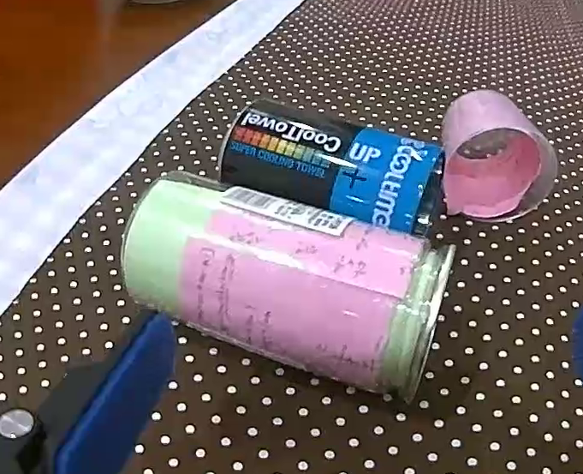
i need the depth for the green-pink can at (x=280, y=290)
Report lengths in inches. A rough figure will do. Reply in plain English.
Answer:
Relative to the camera, the green-pink can at (x=280, y=290) sits at a depth of 8in.
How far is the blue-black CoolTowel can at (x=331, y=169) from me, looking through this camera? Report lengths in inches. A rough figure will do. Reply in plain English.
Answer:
The camera is separated from the blue-black CoolTowel can at (x=331, y=169) by 10in.
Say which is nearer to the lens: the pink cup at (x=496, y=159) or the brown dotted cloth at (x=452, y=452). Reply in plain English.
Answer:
From the camera's viewpoint, the closer of the pink cup at (x=496, y=159) and the brown dotted cloth at (x=452, y=452) is the brown dotted cloth.
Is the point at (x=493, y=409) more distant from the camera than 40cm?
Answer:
No
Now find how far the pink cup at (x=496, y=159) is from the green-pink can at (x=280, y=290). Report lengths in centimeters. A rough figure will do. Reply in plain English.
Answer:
The Euclidean distance from the green-pink can at (x=280, y=290) to the pink cup at (x=496, y=159) measures 17cm.
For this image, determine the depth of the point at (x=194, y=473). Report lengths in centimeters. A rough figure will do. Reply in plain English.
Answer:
The depth of the point at (x=194, y=473) is 20cm.
